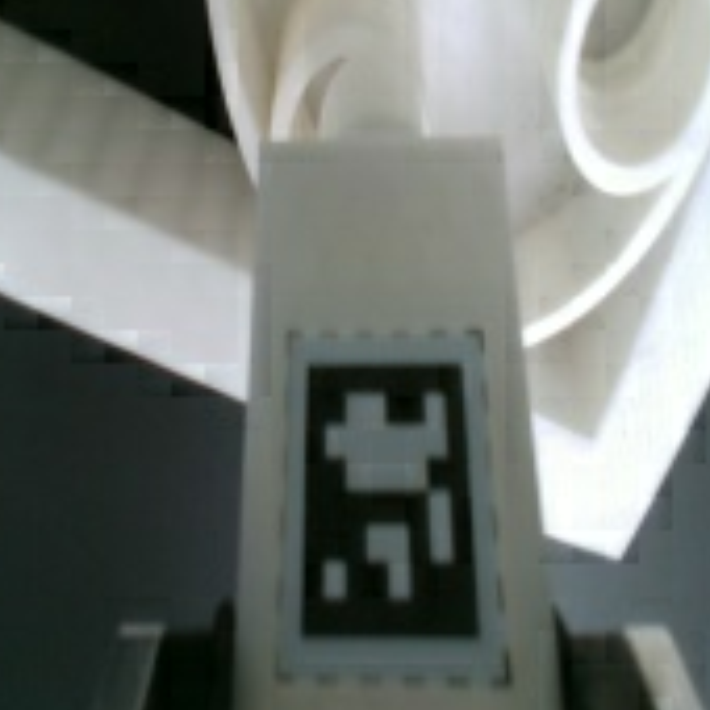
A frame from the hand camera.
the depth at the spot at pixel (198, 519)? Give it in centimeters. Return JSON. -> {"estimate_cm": 20.8}
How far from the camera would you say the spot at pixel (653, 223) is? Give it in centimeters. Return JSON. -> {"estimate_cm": 13.7}
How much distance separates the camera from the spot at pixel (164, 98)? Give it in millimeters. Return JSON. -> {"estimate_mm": 158}
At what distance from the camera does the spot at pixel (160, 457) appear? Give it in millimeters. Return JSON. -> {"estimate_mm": 199}
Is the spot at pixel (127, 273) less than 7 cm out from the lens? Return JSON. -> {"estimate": false}
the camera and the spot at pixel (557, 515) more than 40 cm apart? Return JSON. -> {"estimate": false}
